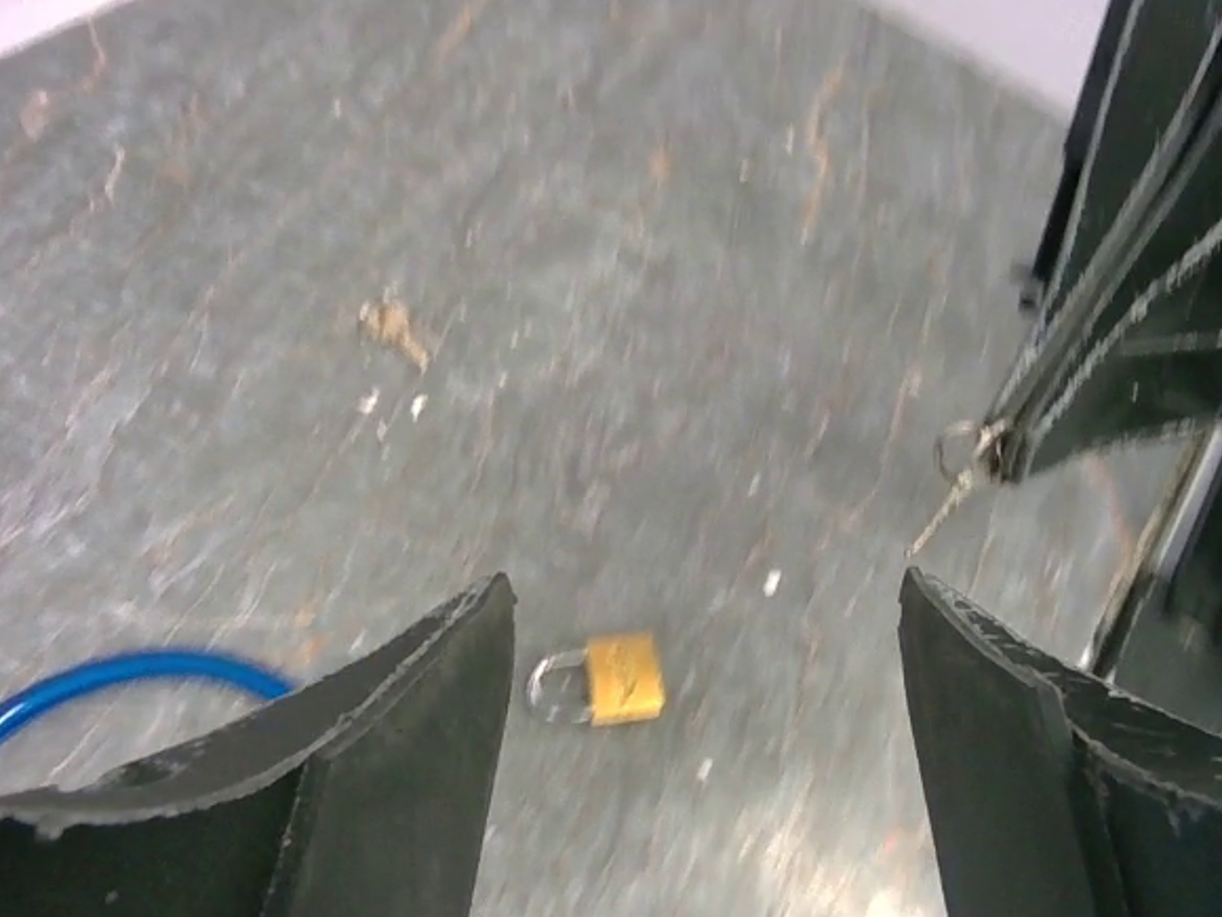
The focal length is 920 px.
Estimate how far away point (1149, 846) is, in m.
0.065
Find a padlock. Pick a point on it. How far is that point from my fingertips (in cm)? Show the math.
Where the fingertips would meet: pixel (708, 597), depth ≈ 14.9 cm
Padlock: pixel (622, 669), depth ≈ 40.9 cm
Forward = object depth - fingertip depth = 40.9 - 14.9 = 26.0 cm
Right of the fingertips ≈ -4.2 cm
Down from the fingertips ≈ 6.4 cm
Straight-line distance = sqrt(forward^2 + right^2 + down^2) = sqrt(26.0^2 + (-4.2)^2 + 6.4^2) = 27.1 cm
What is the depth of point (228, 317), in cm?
47.5
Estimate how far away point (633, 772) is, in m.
0.399
